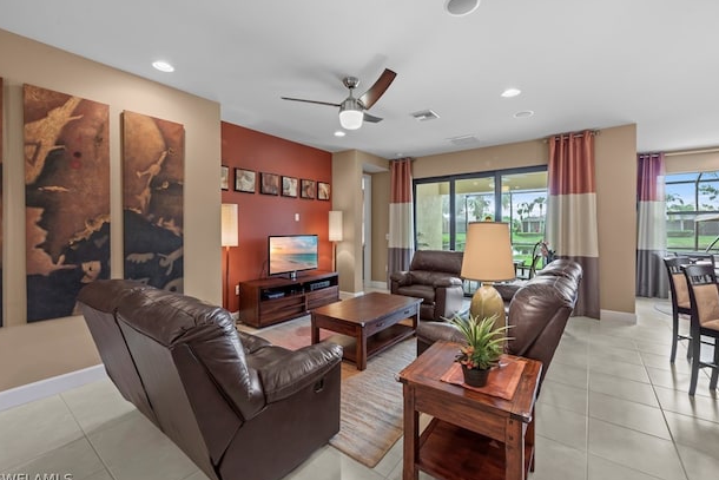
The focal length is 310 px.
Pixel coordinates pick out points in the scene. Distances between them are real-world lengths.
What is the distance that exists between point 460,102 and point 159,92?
3.22 m

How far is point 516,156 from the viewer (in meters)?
5.23

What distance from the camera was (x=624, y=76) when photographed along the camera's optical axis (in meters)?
2.86

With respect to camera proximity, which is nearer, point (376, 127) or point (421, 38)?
point (421, 38)

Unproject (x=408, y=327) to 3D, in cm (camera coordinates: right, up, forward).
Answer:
(62, -110, 386)

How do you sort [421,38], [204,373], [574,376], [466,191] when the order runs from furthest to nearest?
[466,191] → [574,376] → [421,38] → [204,373]

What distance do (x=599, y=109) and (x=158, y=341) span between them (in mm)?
4863

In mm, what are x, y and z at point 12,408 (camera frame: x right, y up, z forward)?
(-2575, -1251, 2349)

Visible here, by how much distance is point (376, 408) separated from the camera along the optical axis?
7.52ft

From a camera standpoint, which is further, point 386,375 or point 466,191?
point 466,191

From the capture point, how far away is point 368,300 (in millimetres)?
3644

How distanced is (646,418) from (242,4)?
3.96 meters

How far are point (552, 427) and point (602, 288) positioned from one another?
333 cm

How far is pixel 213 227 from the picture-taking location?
3631mm

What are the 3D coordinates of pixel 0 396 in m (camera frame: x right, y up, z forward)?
(-2.63, -1.15, 2.32)

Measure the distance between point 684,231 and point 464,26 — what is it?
666 cm

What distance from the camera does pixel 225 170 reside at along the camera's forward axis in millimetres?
4272

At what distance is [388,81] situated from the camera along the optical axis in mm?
2447

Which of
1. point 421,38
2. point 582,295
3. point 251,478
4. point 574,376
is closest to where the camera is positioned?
point 251,478

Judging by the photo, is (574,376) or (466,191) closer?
(574,376)

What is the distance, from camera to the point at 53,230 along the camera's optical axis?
251 cm

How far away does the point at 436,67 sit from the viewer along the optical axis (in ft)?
9.06

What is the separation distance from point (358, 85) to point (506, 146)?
3.45 metres
